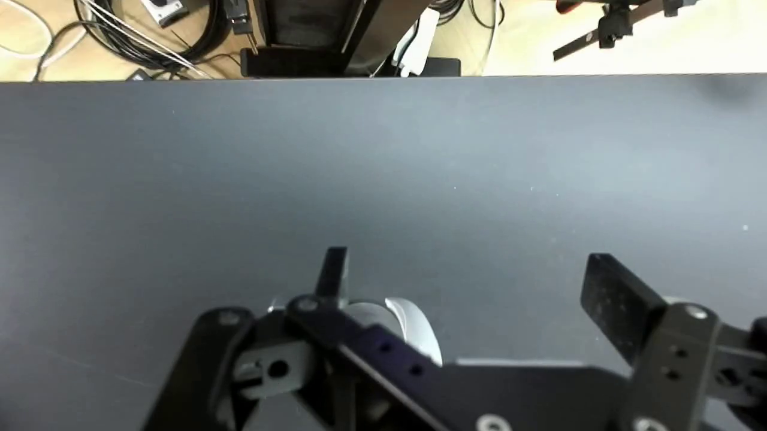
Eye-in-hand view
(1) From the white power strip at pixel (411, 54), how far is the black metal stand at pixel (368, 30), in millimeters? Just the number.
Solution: 382
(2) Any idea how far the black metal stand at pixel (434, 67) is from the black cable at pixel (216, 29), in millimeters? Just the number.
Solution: 658
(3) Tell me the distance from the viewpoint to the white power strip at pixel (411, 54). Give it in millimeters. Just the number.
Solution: 1324
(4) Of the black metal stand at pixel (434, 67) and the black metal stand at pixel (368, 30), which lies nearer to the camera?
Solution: black metal stand at pixel (368, 30)
